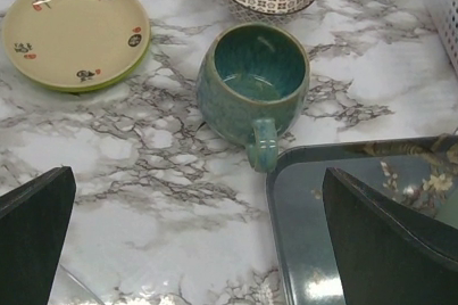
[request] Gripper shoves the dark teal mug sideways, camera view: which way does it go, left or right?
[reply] Right
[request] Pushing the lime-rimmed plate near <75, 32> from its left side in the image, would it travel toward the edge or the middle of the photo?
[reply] The middle
